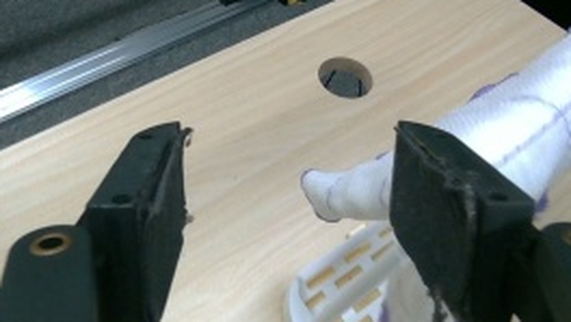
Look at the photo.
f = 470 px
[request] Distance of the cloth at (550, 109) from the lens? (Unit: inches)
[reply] 5.8 inches.
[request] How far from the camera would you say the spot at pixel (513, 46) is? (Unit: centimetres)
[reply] 47.7 centimetres.
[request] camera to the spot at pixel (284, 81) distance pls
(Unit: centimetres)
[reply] 40.7 centimetres.
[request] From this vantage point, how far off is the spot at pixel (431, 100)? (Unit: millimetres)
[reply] 421 millimetres.
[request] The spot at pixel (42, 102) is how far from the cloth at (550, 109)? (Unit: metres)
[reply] 1.156 metres.
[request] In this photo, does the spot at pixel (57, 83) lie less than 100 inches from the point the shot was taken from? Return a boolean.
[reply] True
